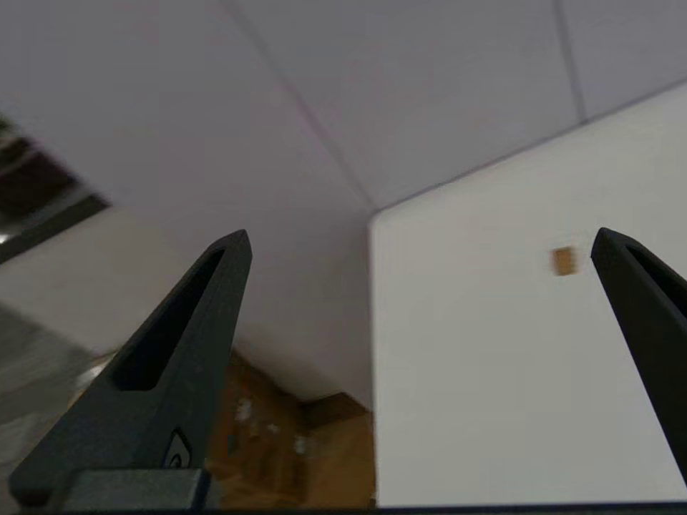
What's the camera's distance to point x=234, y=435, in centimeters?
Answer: About 124.5 cm.
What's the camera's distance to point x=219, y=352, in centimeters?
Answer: About 10.1 cm.
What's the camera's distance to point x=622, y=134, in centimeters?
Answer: About 68.4 cm.
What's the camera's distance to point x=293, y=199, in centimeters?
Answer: About 88.9 cm.
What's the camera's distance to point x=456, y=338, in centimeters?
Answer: About 62.0 cm.
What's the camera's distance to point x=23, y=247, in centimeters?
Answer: About 106.3 cm.
